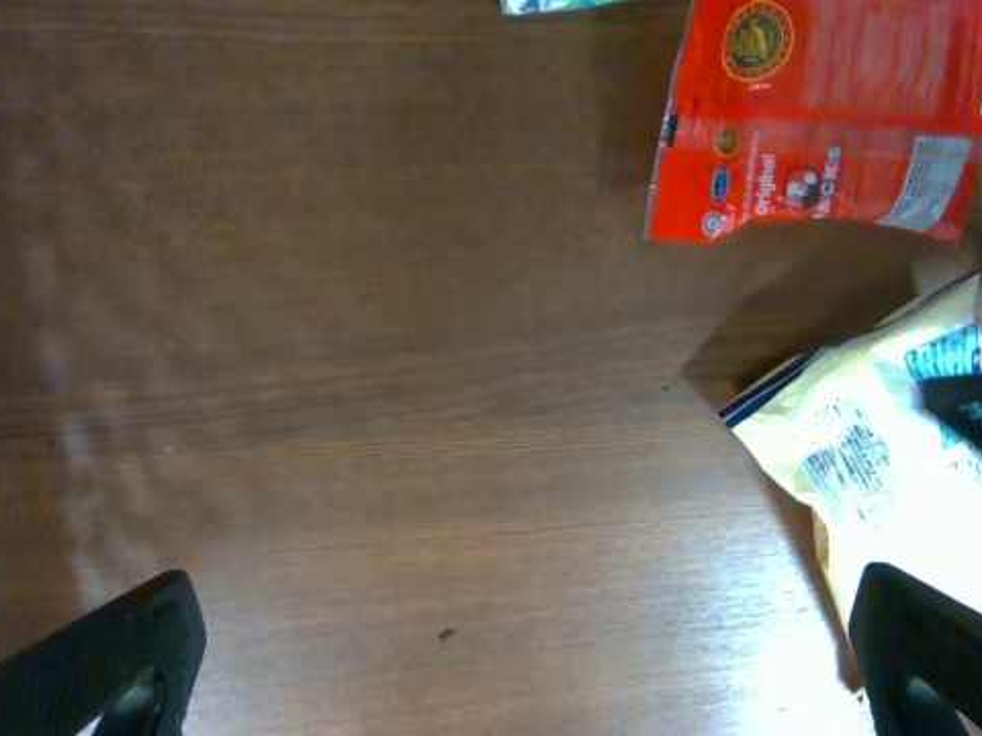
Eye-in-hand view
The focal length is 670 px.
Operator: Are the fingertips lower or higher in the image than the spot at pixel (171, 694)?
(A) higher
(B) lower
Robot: (A) higher
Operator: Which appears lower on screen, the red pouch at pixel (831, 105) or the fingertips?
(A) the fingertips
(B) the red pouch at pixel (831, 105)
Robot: (A) the fingertips
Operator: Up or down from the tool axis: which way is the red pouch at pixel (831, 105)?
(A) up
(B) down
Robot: (A) up
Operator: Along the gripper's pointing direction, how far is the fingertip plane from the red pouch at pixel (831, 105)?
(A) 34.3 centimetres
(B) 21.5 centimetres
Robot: (B) 21.5 centimetres
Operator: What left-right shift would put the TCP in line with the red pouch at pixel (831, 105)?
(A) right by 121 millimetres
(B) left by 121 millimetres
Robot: (A) right by 121 millimetres
